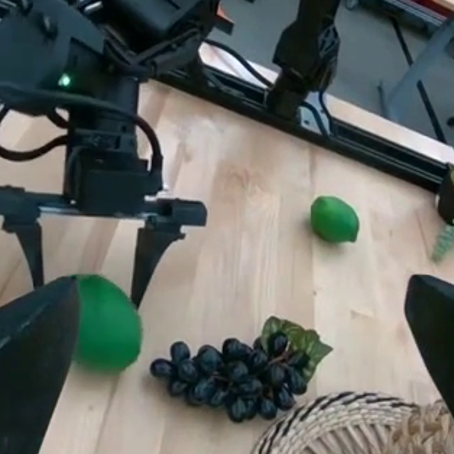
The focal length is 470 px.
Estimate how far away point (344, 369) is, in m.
0.472
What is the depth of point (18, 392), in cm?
7.8
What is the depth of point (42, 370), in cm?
8.6
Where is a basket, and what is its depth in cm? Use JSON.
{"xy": [350, 433], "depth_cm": 42.2}
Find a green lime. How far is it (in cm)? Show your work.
Pixel: (334, 220)
Edge pixels: (311, 219), (357, 219)
Apparent span = 357 - 311 = 46 px
Real span ~ 5.5 cm
Depth = focal length * real span / apparent span = 470 * 5.5 / 46 = 56.2 cm
